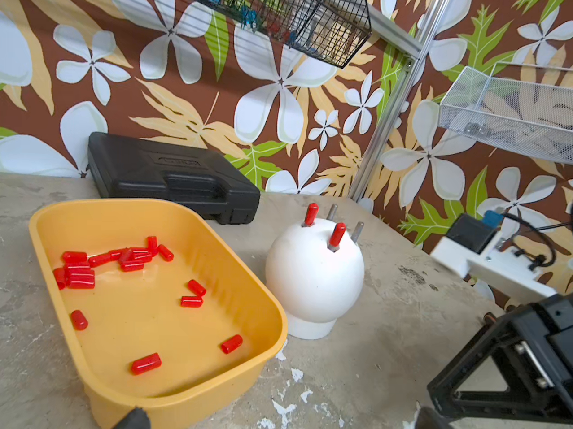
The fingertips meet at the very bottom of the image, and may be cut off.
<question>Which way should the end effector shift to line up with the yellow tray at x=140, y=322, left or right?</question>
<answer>left</answer>
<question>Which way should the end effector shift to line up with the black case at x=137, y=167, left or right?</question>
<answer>left</answer>
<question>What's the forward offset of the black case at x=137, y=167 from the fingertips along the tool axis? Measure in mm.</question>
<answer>373 mm</answer>
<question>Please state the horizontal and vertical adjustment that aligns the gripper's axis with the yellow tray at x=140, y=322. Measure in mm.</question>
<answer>142 mm left and 100 mm down</answer>
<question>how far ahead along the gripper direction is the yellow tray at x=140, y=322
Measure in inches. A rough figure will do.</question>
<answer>7 in</answer>
